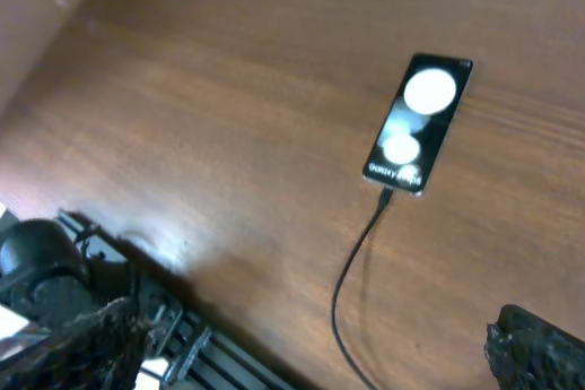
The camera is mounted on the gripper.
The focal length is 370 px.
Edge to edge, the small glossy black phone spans 7 cm.
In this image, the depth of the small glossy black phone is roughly 41 cm.
